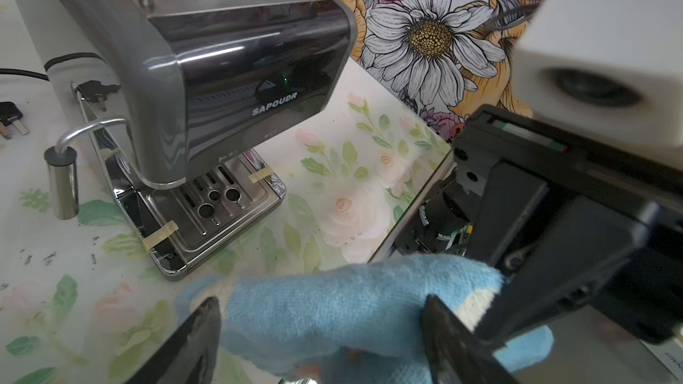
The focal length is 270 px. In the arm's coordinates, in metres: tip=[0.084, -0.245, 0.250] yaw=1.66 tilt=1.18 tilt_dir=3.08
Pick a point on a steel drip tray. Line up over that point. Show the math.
Steel drip tray: at (217, 203)
Going straight down, the gripper lands at: (243, 369)
Error right in the picture ≈ -0.062 m
Error up in the picture ≈ 0.152 m
Picture right, in the arm's axes = (cos(yaw), sin(yaw)) = (cos(1.66), sin(1.66)) = (-0.089, 0.996)
Picture up, in the arm's axes = (-sin(yaw), cos(yaw)) = (-0.996, -0.089)
Move = error right * picture right + error up * picture up = -0.062 * (-0.089, 0.996) + 0.152 * (-0.996, -0.089) = (-0.146, -0.075) m
Target = tip + move = (0.084, -0.245) + (-0.146, -0.075) = (-0.062, -0.320) m
Distance to move = sqrt((-0.146)^2 + (-0.075)^2) = 0.164 m
Lined up already (within 0.02 m)? 0.164 >= 0.02, so no
